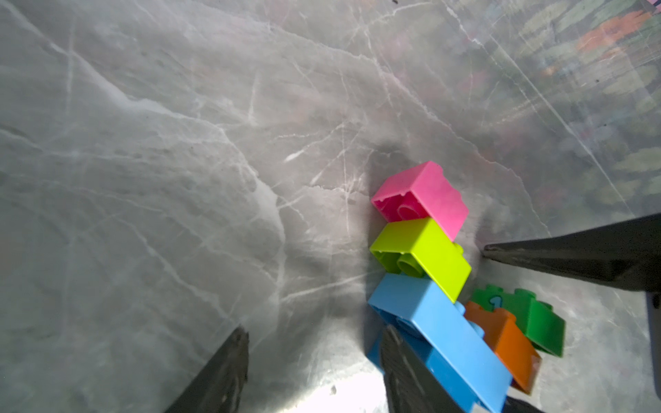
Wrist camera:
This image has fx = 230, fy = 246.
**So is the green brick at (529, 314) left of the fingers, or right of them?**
Pretty sure it's right.

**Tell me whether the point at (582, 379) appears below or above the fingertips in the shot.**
In the shot, the point at (582, 379) is below the fingertips.

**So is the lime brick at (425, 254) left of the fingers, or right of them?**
Pretty sure it's right.

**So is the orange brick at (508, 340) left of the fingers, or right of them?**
Pretty sure it's right.

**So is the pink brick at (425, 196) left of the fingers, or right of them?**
Pretty sure it's right.

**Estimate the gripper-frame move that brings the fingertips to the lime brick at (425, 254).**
The TCP reaches the lime brick at (425, 254) after a tool-frame translation of 4.3 cm right, 2.9 cm up and 1.4 cm forward.

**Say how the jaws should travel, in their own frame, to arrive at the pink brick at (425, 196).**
The gripper should go 4.6 cm right, 4.7 cm up and 2.9 cm forward.

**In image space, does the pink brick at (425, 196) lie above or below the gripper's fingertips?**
In the photo, the pink brick at (425, 196) is above the gripper's fingertips.

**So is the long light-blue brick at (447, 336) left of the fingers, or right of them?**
Pretty sure it's right.

